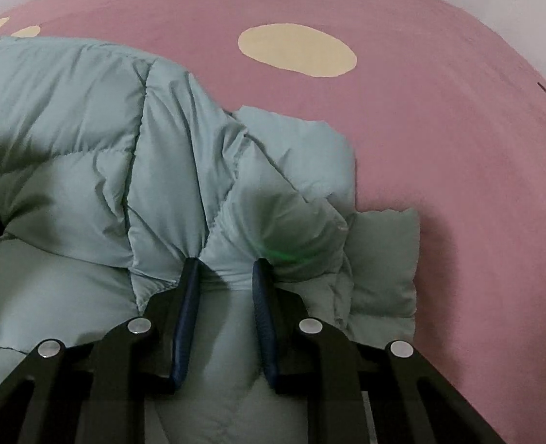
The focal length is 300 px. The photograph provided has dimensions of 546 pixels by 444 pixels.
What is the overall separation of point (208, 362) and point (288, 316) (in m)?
0.028

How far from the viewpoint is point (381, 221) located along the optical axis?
12.5 centimetres

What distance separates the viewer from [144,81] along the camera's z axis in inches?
4.02

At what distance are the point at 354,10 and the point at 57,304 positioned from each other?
0.419 m

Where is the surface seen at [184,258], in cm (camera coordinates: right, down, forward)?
(-3.2, 1.4, 10.8)

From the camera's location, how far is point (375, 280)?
0.115 metres

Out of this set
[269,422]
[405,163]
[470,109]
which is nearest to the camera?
[269,422]

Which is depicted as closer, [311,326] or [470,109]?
[311,326]

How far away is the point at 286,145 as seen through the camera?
13.7 cm

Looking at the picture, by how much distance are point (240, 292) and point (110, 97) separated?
0.296 feet

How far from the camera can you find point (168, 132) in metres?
0.103

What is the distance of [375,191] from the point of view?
15.0 cm

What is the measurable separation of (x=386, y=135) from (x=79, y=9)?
43.0 centimetres

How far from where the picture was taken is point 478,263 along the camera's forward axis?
0.135 meters

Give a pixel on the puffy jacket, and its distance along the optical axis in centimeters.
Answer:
(73, 155), 9.7 centimeters

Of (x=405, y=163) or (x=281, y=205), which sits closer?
(x=281, y=205)

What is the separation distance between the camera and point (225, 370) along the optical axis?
85 millimetres

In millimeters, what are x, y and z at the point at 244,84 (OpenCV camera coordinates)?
(-17, -94, 191)
